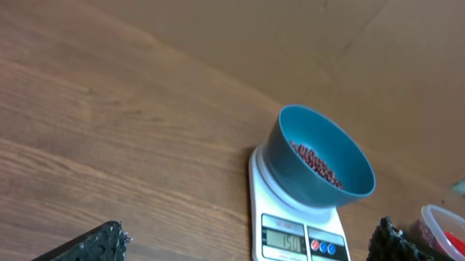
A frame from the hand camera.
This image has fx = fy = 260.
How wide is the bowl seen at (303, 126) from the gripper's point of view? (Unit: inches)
Looks like 5.4 in.
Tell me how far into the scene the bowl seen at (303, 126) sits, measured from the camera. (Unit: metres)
It's about 0.435 m away.
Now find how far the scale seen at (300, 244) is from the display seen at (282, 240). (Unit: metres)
Somewhere around 0.029 m.
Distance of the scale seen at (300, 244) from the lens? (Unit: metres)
Roughly 0.329 m.
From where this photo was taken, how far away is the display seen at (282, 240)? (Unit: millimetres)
Looks like 318 mm.
